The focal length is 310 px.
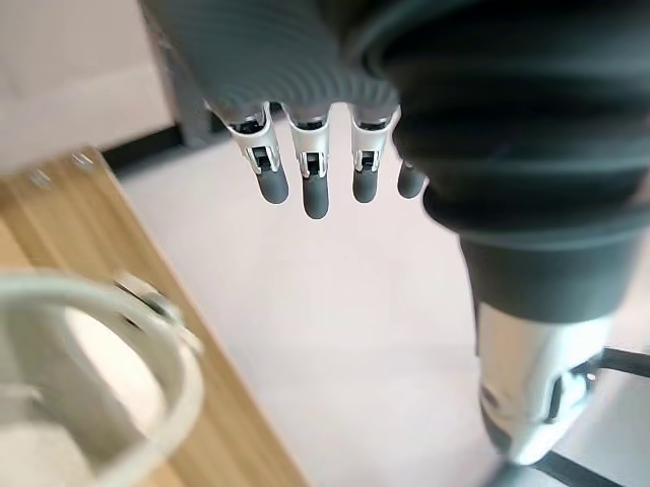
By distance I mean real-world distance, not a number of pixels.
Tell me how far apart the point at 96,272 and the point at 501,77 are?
24.0 cm

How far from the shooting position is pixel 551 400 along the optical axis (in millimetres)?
73

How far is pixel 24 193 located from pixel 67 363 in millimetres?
144

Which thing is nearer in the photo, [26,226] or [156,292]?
[156,292]

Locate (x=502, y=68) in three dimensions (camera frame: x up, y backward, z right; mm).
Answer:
(27, -45, 25)

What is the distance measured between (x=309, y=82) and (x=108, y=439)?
19.1cm

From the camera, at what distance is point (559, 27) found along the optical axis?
0.132 ft

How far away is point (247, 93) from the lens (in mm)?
71

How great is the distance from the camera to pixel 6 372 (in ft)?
0.339

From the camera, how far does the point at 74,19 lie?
219 millimetres

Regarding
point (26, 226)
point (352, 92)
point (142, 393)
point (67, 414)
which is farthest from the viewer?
point (26, 226)

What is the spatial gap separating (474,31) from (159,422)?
205mm

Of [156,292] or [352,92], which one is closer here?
[352,92]

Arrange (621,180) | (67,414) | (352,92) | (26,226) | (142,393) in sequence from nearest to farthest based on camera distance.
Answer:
(621,180), (352,92), (142,393), (67,414), (26,226)

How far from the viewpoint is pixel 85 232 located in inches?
7.89

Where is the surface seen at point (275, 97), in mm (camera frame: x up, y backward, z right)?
(37, -74, -14)

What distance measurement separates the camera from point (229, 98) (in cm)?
7.2

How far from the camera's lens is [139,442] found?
0.158 m

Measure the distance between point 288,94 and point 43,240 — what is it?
0.209 m

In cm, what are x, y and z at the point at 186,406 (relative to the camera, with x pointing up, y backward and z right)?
(-6.2, -12.2, -5.9)

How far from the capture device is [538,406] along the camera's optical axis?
0.246 feet

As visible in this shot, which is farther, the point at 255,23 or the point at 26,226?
the point at 26,226

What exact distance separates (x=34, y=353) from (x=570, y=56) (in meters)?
0.163
